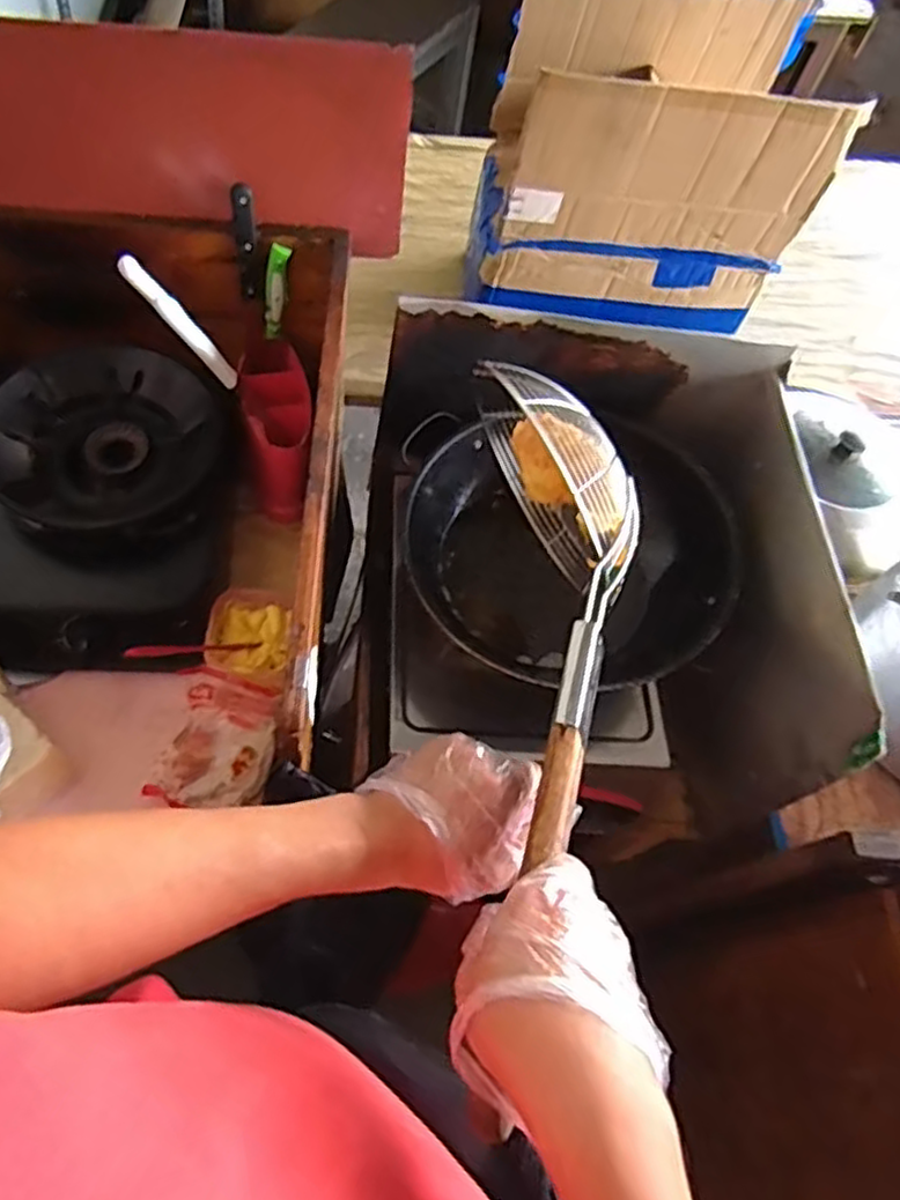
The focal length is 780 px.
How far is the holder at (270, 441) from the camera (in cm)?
90.0
